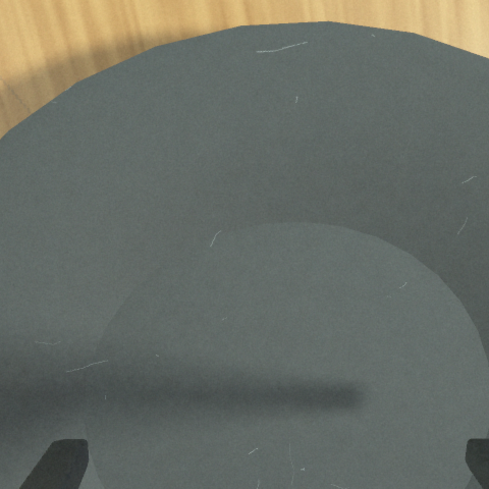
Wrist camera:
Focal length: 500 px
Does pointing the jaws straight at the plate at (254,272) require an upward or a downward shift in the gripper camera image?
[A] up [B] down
A
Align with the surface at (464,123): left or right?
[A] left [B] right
B
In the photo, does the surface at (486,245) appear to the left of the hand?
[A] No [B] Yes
A
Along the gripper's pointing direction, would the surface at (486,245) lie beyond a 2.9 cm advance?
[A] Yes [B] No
B
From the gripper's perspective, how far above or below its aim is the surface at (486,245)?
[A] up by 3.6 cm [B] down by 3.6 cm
A
